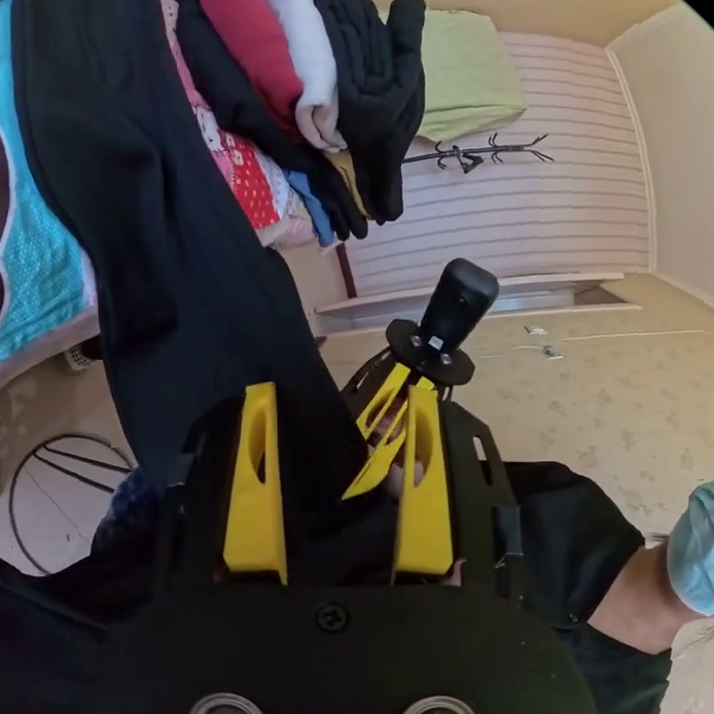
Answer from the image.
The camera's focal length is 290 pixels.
In this image, the depth of pixel (426, 563) is roughly 5.7 cm.
From pixel (294, 618) to pixel (426, 563) it is 3.4 cm.
In camera coordinates, pixel (310, 603) has a depth of 4.3 cm.
